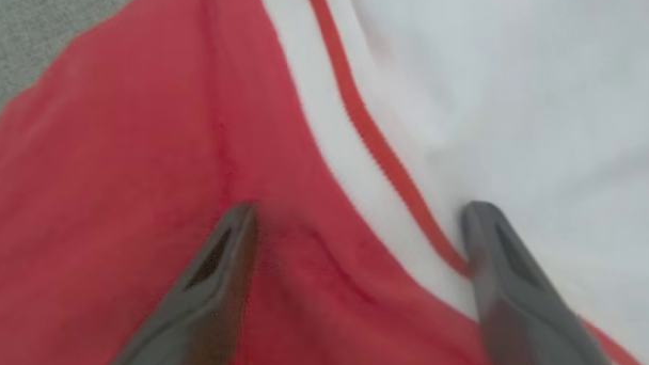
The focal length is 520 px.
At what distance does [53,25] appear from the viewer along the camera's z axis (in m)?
0.151

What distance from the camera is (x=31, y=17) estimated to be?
15.3 centimetres

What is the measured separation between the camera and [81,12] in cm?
15.3

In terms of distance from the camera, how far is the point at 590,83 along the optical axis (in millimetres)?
147

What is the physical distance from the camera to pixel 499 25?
0.489 ft

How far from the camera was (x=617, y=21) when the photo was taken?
0.156 metres
